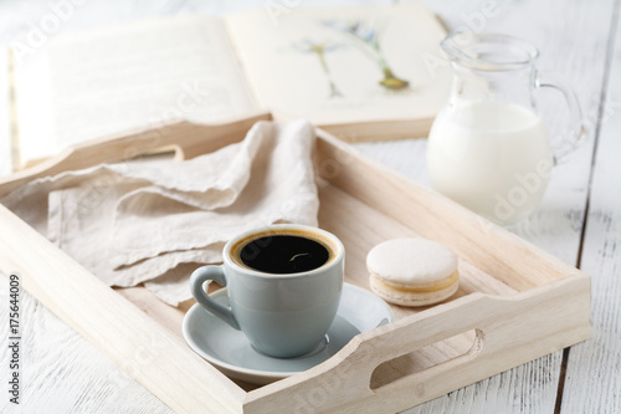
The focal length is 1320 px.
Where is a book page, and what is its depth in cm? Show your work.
Pixel: (128, 82)
Edges: (19, 105), (235, 60)
Span in pixels = sqrt((235 - 19)**2 + (105 - 60)**2) = 221 px
Actual span ~ 22.4 cm
Distance = focal length * actual span / span in pixels = 1320 * 22.4 / 221 = 133.8 cm
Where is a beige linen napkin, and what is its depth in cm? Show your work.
Pixel: (174, 208)
Edges: (45, 235), (313, 175)
Span in pixels = sqrt((313 - 45)**2 + (235 - 175)**2) = 275 px
Actual span ~ 21.5 cm
Distance = focal length * actual span / span in pixels = 1320 * 21.5 / 275 = 103.2 cm
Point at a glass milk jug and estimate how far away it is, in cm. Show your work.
Pixel: (494, 129)
Edges: (492, 35), (497, 221)
Span in pixels = sqrt((497 - 492)**2 + (221 - 35)**2) = 186 px
Actual span ~ 14.5 cm
Distance = focal length * actual span / span in pixels = 1320 * 14.5 / 186 = 102.9 cm
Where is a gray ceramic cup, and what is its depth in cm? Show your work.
Pixel: (277, 295)
Edges: (191, 291), (339, 297)
Span in pixels = sqrt((339 - 191)**2 + (297 - 291)**2) = 148 px
Actual span ~ 9.2 cm
Distance = focal length * actual span / span in pixels = 1320 * 9.2 / 148 = 82.1 cm
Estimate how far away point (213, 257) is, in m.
0.971
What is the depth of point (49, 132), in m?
1.221
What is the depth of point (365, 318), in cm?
88.0
